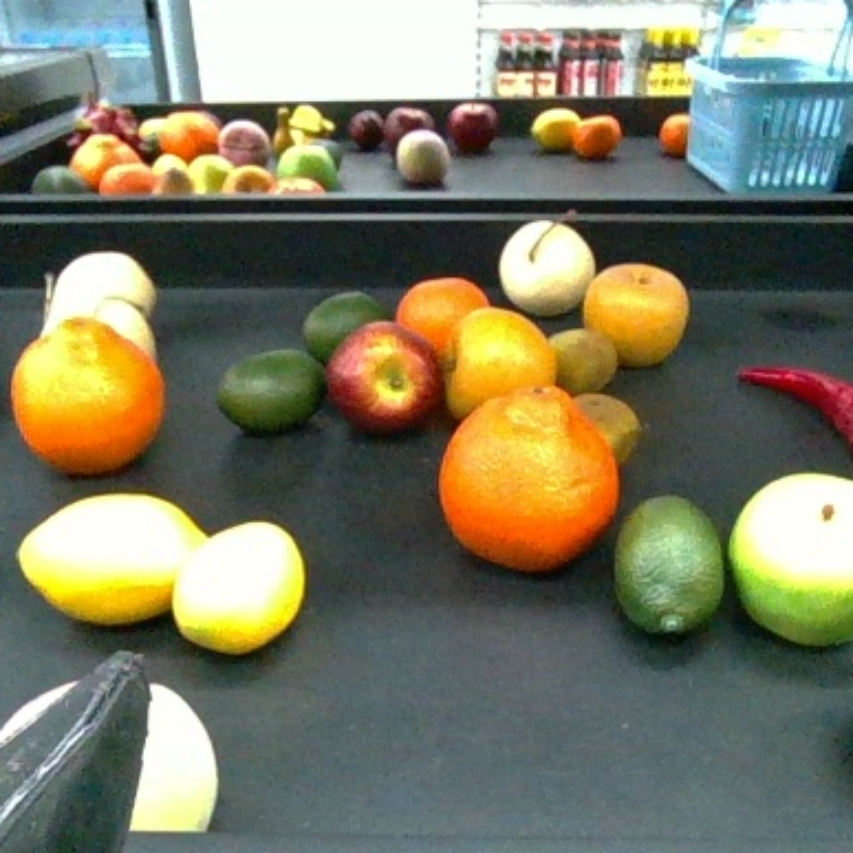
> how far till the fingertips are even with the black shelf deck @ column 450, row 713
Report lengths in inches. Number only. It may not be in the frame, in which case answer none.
9.2
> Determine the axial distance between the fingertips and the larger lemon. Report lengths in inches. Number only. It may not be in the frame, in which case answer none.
11.3
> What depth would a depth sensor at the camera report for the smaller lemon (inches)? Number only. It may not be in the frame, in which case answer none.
17.1
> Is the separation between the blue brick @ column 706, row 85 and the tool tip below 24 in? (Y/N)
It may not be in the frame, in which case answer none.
none
